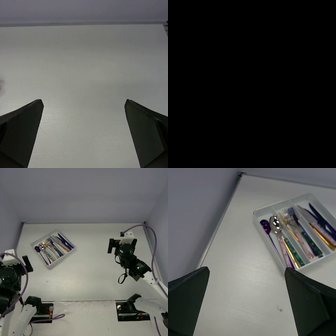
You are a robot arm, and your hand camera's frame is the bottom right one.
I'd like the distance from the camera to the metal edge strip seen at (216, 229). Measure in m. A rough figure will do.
0.53 metres
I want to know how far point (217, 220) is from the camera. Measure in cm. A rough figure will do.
56 centimetres
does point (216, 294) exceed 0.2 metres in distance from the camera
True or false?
True
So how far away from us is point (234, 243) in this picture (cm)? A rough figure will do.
50 centimetres
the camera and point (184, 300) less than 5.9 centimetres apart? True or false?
False
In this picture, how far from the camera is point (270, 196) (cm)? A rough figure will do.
59 centimetres
